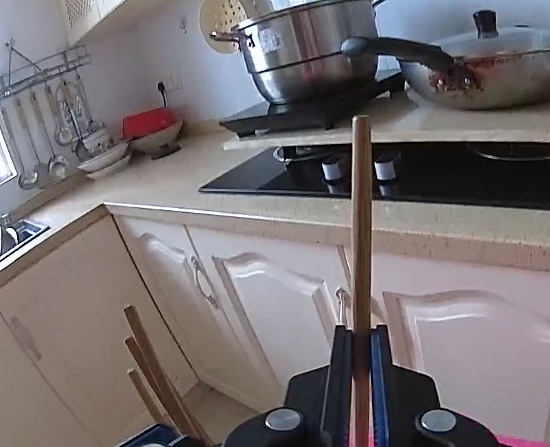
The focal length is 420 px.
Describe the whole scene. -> A gripper holds a stick upright in front of a kitchen counter with pale cupboards below it. Cookware sits by the hob on the counter, and utensils hang on the wall at the left above some bowls. More sticks stand near the bottom left.
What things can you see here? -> Pot, lidded pan, hob, bowls, hanging utensils, cupboards, wooden sticks, gripper
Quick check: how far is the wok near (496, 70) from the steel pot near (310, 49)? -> 35.6 centimetres.
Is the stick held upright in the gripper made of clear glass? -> No, the stick in the gripper is brown and looks like wood.
